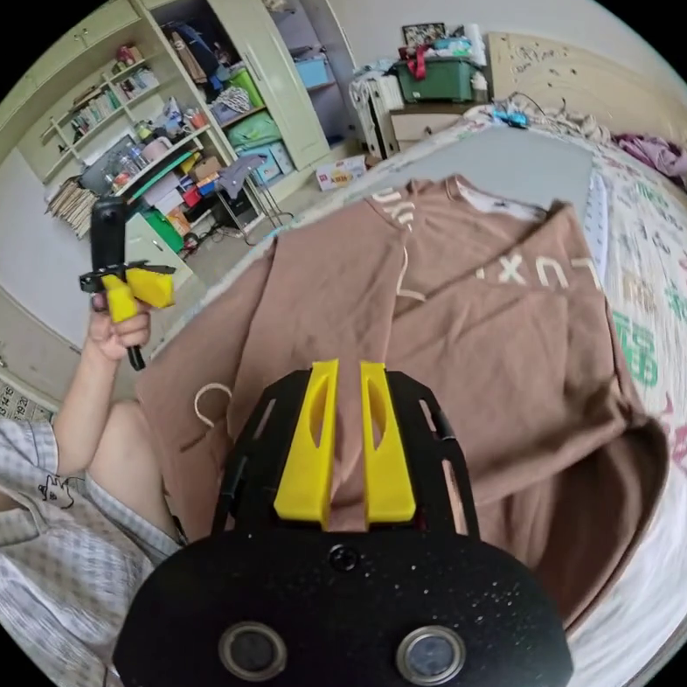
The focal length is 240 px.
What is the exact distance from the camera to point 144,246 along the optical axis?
1.970m

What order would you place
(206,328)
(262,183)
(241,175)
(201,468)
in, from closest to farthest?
(201,468) → (206,328) → (241,175) → (262,183)

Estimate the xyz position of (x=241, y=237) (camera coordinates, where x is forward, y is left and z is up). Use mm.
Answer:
(2603, 1177, 1250)

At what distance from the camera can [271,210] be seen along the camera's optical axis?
266.4cm

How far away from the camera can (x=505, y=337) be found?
31.0 centimetres

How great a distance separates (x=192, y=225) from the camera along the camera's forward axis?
2640mm

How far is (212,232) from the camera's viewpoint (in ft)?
9.665

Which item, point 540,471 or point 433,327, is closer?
point 540,471

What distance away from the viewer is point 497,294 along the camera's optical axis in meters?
0.354

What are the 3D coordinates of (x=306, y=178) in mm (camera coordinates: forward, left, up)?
(2872, 493, 2193)

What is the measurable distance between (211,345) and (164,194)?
3.027 m

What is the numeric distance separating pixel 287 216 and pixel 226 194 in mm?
696

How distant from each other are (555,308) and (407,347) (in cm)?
26.0

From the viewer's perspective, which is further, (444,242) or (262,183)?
(262,183)

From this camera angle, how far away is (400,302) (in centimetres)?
40.6

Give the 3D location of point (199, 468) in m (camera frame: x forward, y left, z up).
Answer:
(0.344, 0.250, -0.209)

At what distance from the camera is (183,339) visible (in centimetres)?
52.0

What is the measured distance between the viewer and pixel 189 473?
0.348 m

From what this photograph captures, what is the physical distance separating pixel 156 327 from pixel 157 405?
2.389 meters

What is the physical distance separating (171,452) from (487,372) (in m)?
0.565

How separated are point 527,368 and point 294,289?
1.404 feet

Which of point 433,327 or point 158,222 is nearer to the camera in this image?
point 433,327

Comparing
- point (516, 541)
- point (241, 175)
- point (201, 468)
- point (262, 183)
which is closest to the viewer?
point (516, 541)
